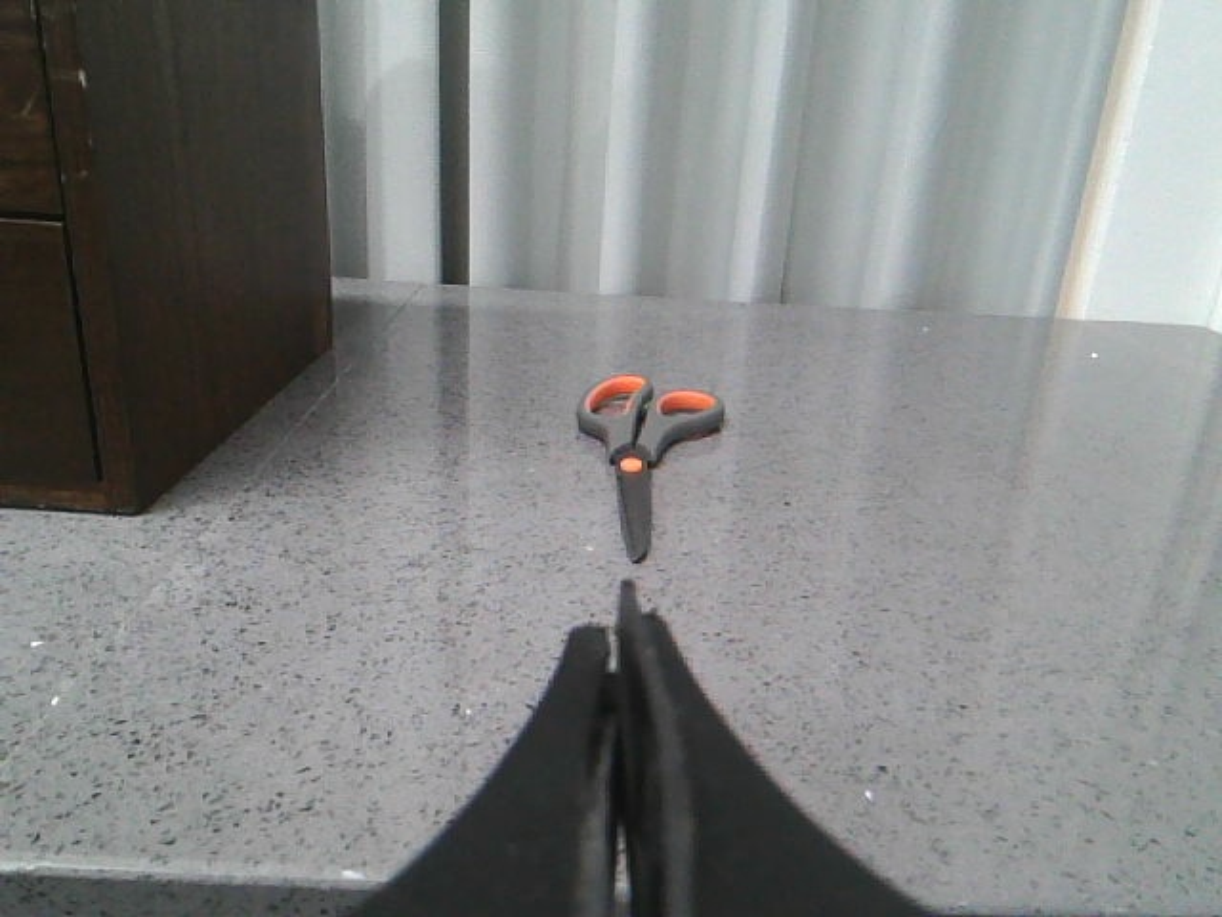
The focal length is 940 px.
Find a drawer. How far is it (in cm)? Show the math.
Position in the image: (44, 396)
Edge pixels: (48, 224), (48, 484)
Apparent size = 484 − 224 = 260 px
Actual size ≈ 10.1 cm
Distance = focal length × actual size / apparent size = 940 × 10.1 / 260 = 36.5 cm
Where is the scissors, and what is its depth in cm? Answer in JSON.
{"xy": [638, 425], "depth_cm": 49.4}
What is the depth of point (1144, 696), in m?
0.301
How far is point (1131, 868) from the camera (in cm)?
23.4
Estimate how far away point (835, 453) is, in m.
0.486
